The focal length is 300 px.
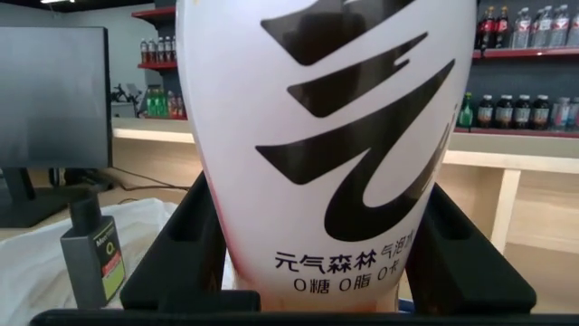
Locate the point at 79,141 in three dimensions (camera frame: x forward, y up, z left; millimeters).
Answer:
(596, 41, 424)

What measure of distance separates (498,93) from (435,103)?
6.697 feet

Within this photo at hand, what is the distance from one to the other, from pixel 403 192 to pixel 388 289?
0.036 m

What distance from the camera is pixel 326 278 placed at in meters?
0.076

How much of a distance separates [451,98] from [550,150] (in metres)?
0.440

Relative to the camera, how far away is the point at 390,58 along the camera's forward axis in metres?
0.052

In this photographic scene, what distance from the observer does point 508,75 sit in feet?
5.424

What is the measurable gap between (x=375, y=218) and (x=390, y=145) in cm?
1.9

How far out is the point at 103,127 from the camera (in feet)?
1.940

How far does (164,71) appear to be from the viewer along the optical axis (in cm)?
229.5

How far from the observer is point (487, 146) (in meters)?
0.408

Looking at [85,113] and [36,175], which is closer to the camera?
[85,113]

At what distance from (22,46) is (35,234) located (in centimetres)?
43.6

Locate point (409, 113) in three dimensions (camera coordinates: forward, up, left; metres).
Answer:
(0.058, 0.009, -0.023)

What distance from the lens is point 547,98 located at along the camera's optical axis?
1611 mm

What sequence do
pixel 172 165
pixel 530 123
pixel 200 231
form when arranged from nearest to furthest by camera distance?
1. pixel 200 231
2. pixel 172 165
3. pixel 530 123

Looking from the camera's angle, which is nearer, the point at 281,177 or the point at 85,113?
the point at 281,177

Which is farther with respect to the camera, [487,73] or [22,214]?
[487,73]

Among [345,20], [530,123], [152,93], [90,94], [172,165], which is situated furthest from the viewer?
[152,93]

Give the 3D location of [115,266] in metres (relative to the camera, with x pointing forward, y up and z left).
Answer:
(0.390, -0.138, 0.229)

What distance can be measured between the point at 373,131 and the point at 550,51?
2.025 metres

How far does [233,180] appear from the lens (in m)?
0.068

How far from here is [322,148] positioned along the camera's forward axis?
59mm
